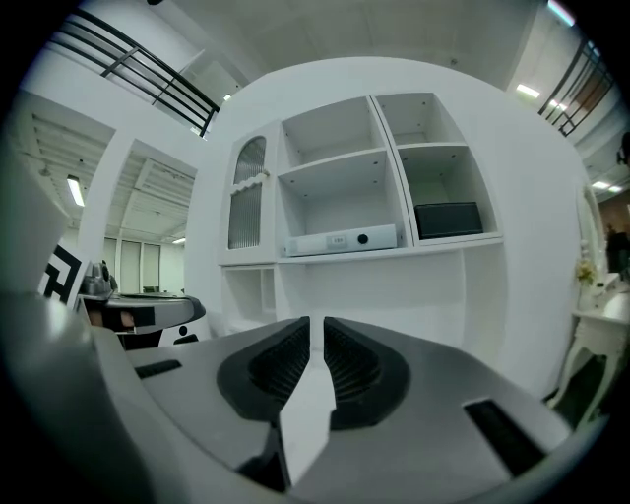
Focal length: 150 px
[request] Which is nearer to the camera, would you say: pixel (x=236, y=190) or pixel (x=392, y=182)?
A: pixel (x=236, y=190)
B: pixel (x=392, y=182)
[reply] B
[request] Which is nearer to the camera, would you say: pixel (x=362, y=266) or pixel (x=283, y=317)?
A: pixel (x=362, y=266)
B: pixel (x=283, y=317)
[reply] B
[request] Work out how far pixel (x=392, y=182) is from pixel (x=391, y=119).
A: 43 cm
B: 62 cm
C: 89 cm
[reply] A
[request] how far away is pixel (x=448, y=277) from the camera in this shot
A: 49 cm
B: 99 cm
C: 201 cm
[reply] A
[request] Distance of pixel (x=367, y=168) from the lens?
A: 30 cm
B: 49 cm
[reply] B
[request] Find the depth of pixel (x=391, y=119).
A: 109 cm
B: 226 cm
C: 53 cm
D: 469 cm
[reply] C
